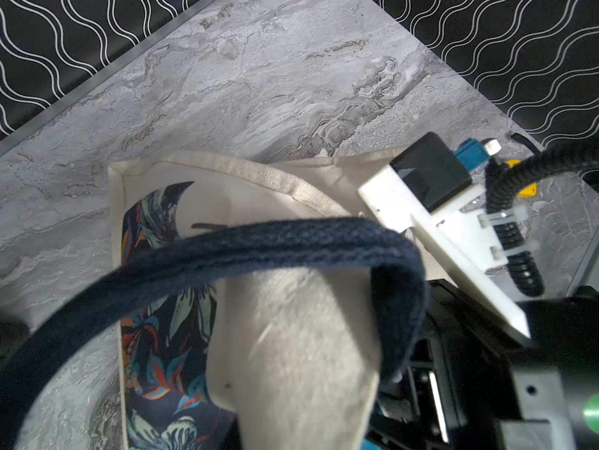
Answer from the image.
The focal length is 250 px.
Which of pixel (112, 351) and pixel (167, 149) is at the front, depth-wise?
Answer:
pixel (112, 351)
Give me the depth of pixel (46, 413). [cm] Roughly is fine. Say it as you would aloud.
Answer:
twenty-six centimetres
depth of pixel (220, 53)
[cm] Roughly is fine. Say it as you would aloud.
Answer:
thirty-nine centimetres
